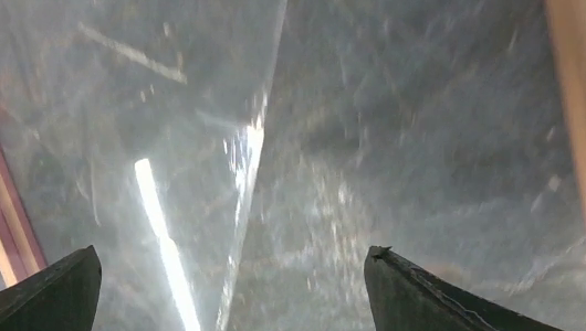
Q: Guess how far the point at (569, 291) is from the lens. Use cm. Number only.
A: 17.3
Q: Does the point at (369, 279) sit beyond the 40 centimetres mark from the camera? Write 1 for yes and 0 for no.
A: 0
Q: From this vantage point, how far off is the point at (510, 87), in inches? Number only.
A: 6.5
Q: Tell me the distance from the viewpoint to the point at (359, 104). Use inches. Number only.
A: 7.4
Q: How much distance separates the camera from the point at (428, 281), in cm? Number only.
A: 11.4
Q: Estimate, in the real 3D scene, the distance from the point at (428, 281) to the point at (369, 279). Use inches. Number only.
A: 1.5
